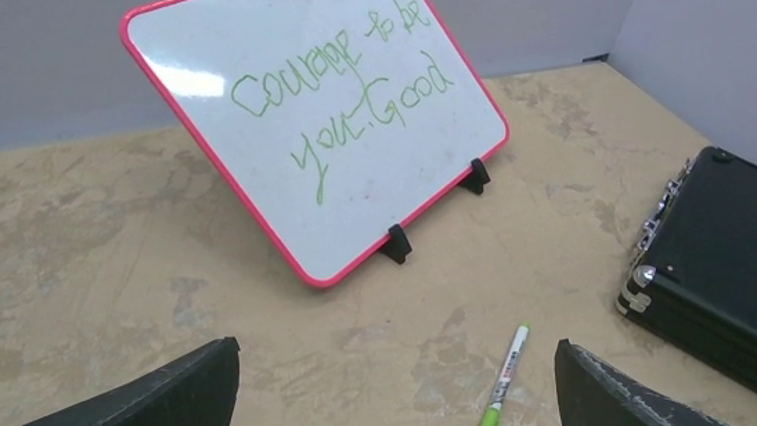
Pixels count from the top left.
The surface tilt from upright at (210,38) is 54°.
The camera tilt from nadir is 48°.
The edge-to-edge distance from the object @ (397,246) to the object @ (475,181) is 0.136 m.
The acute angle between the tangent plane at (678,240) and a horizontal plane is 1°.
